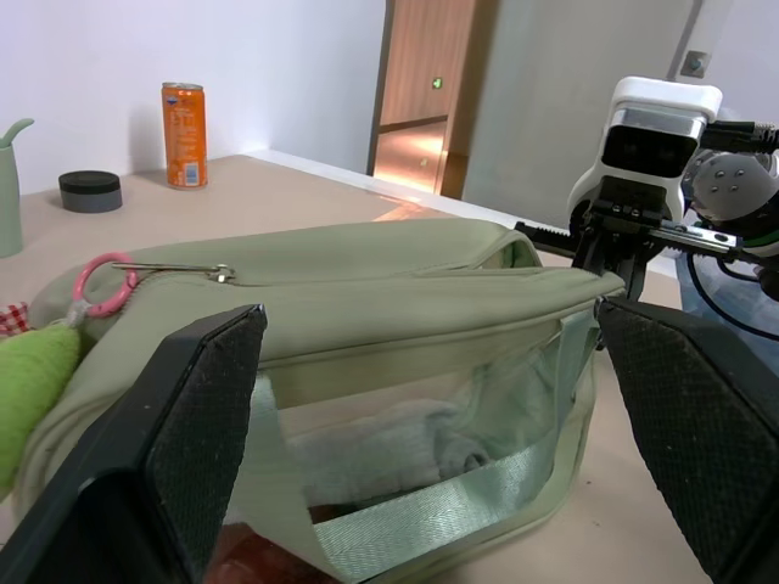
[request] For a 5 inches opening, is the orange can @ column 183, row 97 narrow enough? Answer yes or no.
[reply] yes
